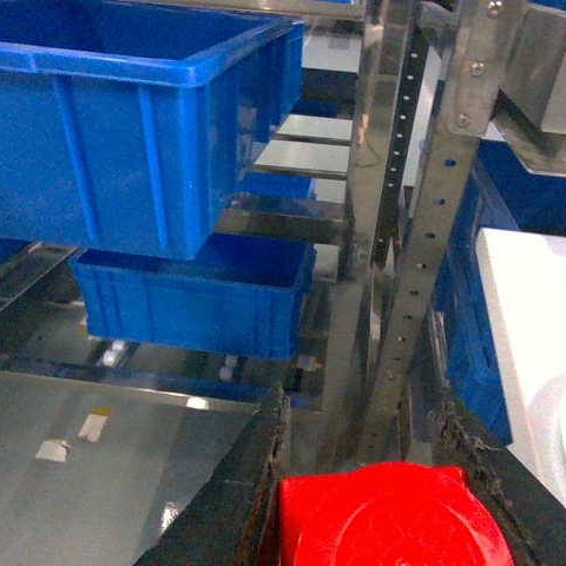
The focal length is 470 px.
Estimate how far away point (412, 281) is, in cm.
64.4
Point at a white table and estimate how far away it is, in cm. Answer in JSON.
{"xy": [545, 296], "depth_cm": 38.9}
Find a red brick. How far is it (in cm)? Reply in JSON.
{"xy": [386, 524], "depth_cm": 6.2}
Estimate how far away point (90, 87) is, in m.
0.34
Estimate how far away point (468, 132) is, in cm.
45.2
